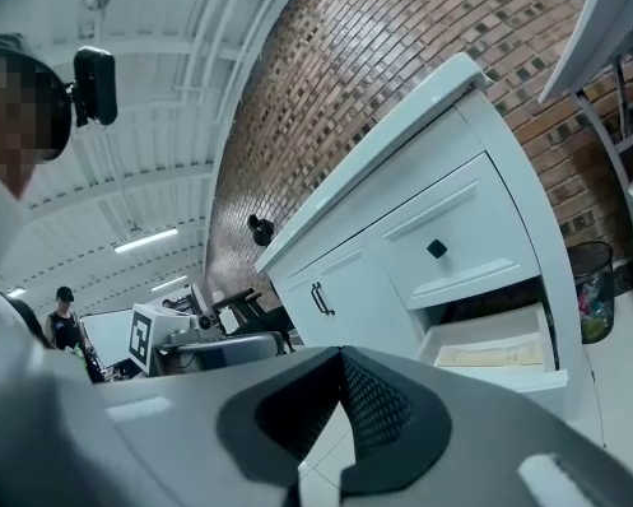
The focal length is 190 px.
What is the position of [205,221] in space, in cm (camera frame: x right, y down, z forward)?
(-232.4, -67.1, 378.2)

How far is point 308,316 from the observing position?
2.551 feet

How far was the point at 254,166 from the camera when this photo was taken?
1.695m

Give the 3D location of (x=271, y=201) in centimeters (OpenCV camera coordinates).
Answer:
(-38.9, -44.3, 163.0)

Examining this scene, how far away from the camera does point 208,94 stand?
1.638 meters

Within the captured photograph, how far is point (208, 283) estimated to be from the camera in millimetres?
4310

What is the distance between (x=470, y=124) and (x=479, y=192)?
111mm

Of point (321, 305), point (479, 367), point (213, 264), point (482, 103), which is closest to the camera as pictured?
point (482, 103)

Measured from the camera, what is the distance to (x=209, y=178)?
2.933m

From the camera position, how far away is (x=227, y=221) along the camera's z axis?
2.755m

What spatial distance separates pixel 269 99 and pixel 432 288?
1.664 m

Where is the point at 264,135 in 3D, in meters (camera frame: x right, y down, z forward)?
(-0.448, -0.964, 1.436)

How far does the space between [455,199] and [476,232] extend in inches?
2.65

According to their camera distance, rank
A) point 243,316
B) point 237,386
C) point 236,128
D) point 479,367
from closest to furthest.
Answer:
point 237,386, point 479,367, point 243,316, point 236,128

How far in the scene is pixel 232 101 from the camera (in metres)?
1.633

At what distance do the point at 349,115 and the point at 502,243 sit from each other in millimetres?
919

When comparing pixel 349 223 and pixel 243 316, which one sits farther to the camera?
pixel 243 316

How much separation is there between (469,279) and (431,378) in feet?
1.054

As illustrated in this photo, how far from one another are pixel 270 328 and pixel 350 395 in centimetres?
106.8

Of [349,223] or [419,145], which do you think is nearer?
[419,145]

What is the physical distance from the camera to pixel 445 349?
37.0 centimetres

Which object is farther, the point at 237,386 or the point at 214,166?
the point at 214,166

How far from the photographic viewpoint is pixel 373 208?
1.311ft
